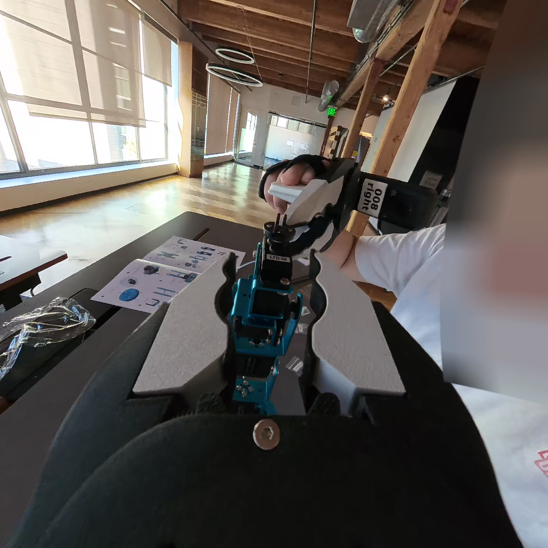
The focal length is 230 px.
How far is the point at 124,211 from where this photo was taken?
3.539 metres

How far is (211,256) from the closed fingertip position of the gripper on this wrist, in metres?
0.696

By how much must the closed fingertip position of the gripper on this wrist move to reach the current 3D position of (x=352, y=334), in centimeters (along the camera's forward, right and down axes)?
(-7.4, 2.7, 3.5)

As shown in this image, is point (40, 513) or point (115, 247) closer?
point (40, 513)

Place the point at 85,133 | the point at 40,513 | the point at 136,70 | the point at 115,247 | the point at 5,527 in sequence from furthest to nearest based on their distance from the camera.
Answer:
the point at 136,70 > the point at 85,133 > the point at 115,247 > the point at 5,527 > the point at 40,513

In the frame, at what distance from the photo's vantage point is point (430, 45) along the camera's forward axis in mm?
2060

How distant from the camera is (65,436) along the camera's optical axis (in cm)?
5.4

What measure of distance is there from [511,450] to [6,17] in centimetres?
488.9

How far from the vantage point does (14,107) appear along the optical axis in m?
2.785

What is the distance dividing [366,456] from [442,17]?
3278mm

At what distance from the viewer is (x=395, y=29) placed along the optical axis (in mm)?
2947

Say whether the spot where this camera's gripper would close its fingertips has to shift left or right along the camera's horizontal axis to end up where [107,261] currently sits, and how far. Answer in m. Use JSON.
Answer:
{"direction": "left", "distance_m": 0.478}

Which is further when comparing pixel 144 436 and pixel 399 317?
pixel 399 317

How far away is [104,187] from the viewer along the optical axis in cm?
402.1

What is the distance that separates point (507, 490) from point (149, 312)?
0.615 metres

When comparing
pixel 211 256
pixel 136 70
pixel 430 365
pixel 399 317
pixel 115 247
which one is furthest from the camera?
pixel 136 70

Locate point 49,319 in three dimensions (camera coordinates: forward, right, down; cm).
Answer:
(45.4, -44.4, 9.1)

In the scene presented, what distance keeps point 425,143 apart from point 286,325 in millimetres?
5758

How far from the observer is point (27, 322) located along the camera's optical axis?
0.437 metres

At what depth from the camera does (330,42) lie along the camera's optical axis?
4.696 meters

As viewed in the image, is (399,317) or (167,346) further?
(399,317)

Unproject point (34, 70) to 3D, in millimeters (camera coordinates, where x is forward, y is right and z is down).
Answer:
(2871, -2985, -2547)

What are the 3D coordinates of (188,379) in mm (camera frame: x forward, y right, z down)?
(65, -24, 30)

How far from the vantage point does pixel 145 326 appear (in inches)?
3.24

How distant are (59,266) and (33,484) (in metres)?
2.582

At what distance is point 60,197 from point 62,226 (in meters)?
0.868

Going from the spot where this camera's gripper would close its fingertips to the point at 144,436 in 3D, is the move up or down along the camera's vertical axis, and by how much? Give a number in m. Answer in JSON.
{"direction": "down", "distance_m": 0.050}
